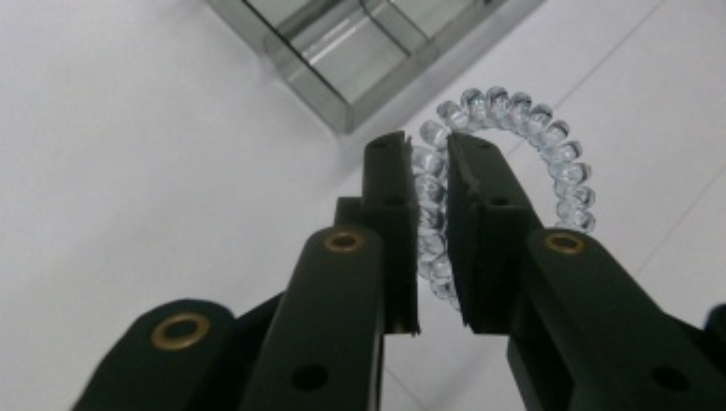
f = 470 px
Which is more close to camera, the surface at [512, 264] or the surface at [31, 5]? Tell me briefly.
Going with the surface at [512, 264].
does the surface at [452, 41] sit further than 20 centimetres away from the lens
Yes
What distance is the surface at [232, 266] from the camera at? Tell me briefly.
Somewhere near 22.6 centimetres.
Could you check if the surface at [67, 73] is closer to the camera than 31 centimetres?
Yes
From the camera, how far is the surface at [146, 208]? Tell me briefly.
Close to 23.1 centimetres.
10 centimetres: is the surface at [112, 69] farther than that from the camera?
Yes
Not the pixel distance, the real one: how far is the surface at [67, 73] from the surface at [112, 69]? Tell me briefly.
About 2.1 centimetres.
